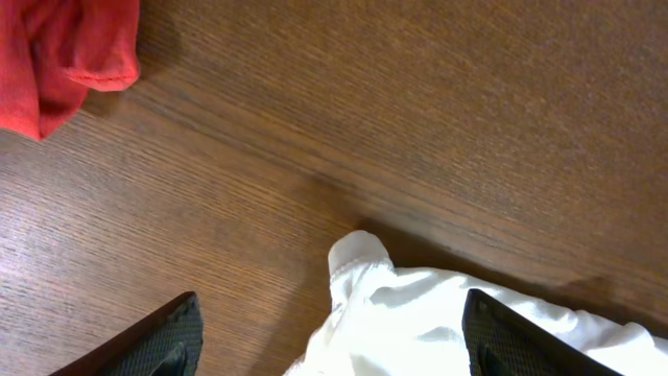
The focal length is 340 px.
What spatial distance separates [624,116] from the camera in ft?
0.627

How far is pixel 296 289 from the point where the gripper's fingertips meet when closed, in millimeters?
103

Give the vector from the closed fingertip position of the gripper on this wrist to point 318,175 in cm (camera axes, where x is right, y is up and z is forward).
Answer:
(-0.8, 4.1, 8.4)

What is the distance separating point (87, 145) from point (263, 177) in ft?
0.283

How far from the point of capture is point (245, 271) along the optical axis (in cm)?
18.7

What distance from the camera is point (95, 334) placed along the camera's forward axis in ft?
0.612

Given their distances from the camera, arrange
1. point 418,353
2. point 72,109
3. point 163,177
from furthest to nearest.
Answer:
1. point 418,353
2. point 163,177
3. point 72,109

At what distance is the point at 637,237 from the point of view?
8.23 inches

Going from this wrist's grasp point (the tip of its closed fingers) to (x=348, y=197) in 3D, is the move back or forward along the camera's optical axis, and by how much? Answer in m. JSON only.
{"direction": "forward", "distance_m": 0.088}

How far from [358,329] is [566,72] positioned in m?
0.177

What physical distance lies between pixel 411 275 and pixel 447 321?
39mm

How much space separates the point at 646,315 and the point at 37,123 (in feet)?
1.176

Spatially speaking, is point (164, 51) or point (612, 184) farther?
point (612, 184)

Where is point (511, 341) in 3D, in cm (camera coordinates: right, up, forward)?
(3.7, -3.2, 7.1)

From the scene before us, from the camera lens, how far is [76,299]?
18.1 cm

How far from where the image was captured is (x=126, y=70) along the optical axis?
0.142 metres

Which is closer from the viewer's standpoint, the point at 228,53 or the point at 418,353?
the point at 228,53

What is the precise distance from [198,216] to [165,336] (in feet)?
0.359

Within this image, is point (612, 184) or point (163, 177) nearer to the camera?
point (163, 177)

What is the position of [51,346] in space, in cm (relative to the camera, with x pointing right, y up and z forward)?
(-15.7, -8.7, 18.6)

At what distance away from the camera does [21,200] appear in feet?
0.546

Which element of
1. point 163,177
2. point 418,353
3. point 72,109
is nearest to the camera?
point 72,109

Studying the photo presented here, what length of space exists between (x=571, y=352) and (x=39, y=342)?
0.246m

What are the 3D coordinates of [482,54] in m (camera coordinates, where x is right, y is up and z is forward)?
(0.076, 0.069, 0.174)

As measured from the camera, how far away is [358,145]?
0.178 meters

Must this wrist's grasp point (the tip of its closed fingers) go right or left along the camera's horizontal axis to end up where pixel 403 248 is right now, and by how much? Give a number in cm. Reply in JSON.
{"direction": "right", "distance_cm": 4.0}

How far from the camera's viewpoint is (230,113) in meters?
0.168
